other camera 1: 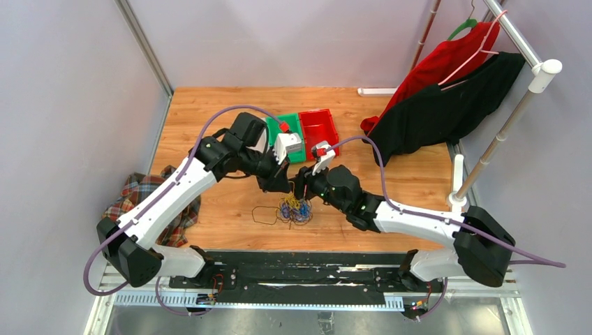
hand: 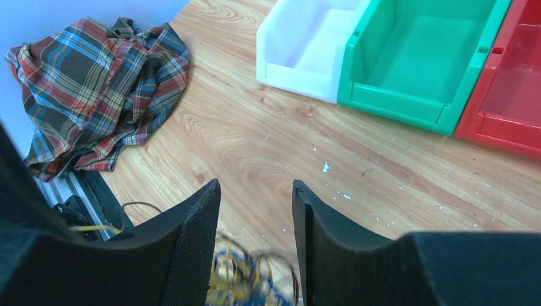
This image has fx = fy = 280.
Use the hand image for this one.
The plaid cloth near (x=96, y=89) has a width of 27.1 cm.
